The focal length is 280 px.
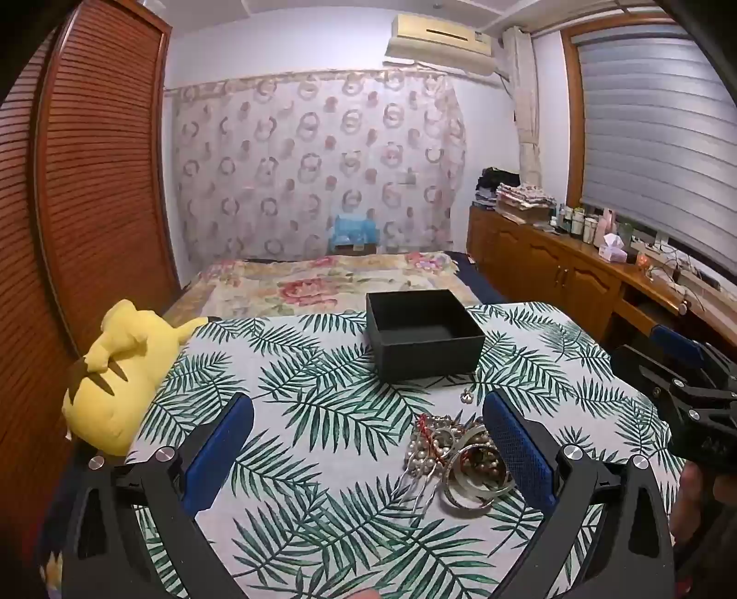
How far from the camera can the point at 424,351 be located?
31.2cm

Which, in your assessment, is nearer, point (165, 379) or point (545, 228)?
point (165, 379)

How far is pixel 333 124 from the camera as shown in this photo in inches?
68.89

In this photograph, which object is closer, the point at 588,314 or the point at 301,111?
the point at 588,314

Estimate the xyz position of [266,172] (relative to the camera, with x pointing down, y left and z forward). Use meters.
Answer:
(-1.052, 0.764, 1.826)

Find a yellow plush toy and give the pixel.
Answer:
(115, 368)

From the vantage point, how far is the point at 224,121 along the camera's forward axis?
1560 millimetres

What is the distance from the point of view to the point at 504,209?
1.78m

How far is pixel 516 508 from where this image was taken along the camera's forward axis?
0.18 m

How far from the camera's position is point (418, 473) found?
22.2cm

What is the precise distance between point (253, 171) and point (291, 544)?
7.247ft

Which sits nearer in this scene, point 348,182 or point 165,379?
point 165,379

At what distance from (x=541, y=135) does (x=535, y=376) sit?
7.391 feet

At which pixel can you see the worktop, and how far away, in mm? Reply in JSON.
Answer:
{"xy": [286, 529], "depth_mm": 174}

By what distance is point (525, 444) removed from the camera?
0.07 m

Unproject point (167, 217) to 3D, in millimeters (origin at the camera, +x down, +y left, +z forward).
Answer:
(-789, 1648, 1796)

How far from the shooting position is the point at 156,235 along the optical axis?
3.239 ft

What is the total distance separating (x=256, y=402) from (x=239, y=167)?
2070 mm

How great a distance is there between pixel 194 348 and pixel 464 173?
233.2 centimetres
